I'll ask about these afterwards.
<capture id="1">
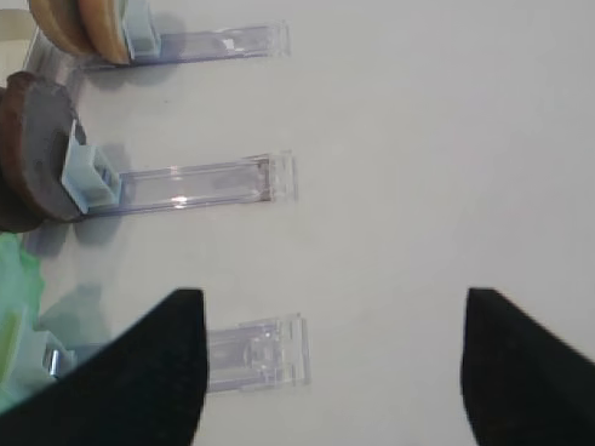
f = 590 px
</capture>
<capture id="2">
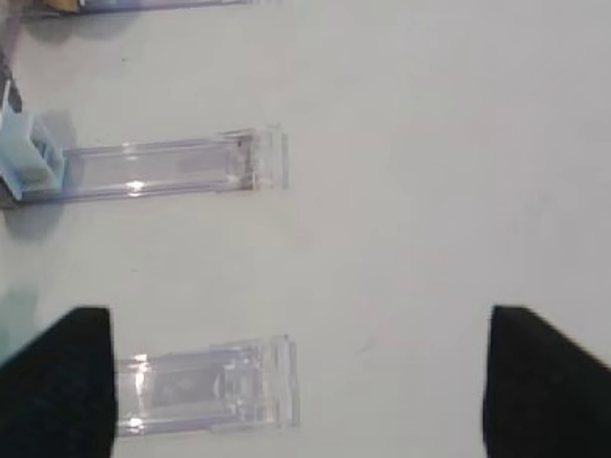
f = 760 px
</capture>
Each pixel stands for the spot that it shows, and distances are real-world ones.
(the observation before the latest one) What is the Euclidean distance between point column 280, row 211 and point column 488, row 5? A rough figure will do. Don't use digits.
Twenty-seven centimetres

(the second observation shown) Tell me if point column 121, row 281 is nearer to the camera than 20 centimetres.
No

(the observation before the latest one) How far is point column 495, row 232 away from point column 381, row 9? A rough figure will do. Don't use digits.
Twenty-four centimetres

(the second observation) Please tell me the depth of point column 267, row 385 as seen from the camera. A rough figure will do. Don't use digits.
Thirty-three centimetres

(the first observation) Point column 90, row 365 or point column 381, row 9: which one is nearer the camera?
Point column 90, row 365

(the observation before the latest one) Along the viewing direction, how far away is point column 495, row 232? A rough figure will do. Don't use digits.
Thirty-seven centimetres

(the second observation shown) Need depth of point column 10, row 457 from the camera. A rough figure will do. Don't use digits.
Eight centimetres

